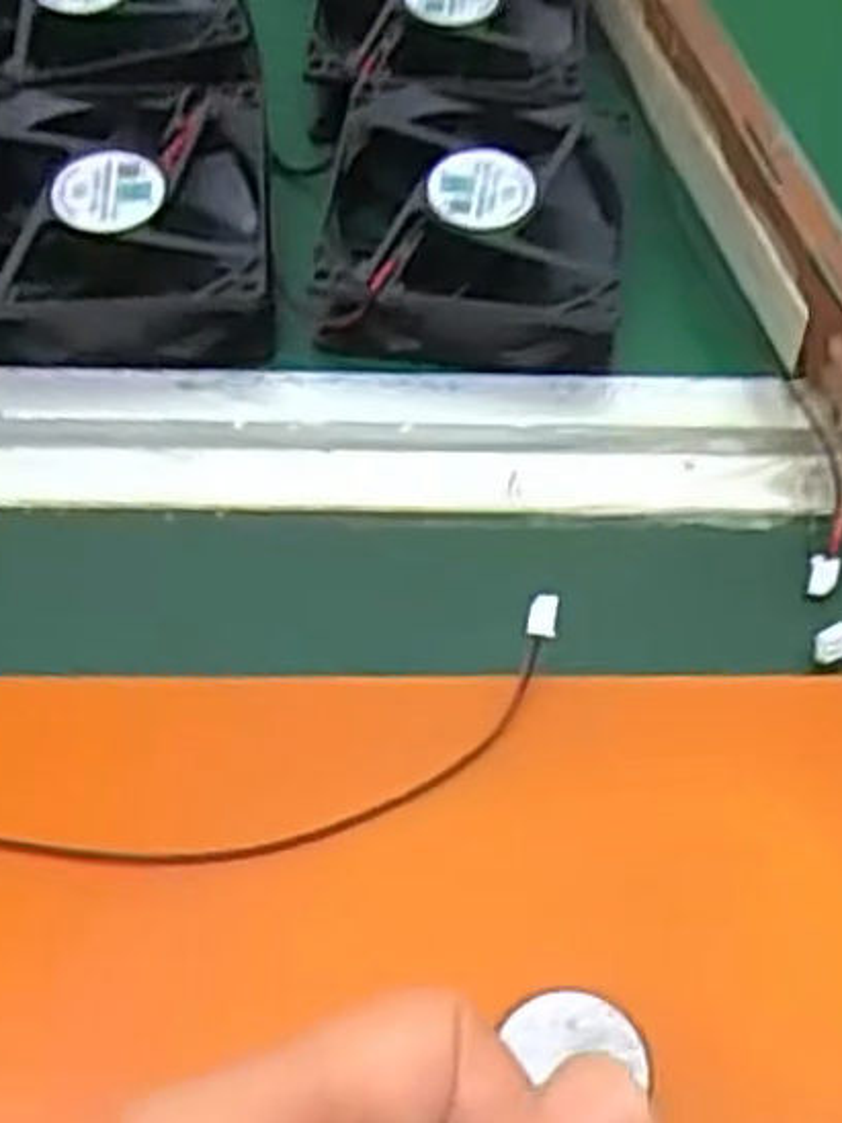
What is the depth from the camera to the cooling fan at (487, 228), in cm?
37.2
